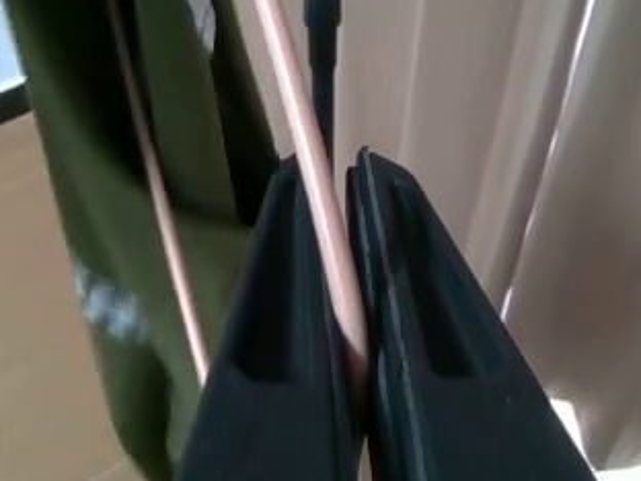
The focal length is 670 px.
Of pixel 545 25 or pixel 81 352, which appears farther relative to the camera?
pixel 81 352

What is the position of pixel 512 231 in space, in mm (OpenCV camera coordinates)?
(269, -14, 946)

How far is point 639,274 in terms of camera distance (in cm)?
83.1

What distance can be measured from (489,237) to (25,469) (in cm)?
83.6

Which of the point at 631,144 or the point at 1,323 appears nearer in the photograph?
the point at 631,144

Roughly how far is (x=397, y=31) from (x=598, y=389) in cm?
61.1

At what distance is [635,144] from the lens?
0.724 m

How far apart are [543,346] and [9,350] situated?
94.7 centimetres

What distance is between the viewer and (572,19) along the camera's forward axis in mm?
681

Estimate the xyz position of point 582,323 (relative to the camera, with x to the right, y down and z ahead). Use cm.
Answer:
(36.9, 11.6, 96.3)

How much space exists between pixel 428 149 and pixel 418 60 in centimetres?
14.0

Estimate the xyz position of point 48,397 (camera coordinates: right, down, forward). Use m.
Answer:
(-0.481, 0.277, 1.173)

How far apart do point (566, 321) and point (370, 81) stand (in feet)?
1.473

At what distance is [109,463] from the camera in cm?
110.0

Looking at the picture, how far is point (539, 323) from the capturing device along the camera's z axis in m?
1.019

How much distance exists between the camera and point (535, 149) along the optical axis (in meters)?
0.822

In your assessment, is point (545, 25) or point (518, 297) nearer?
point (545, 25)

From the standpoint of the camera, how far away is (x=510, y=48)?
0.761 meters

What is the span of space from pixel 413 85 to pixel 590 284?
1.160ft

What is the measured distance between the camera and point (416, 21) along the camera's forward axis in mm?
811

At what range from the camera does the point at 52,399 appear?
46.08 inches
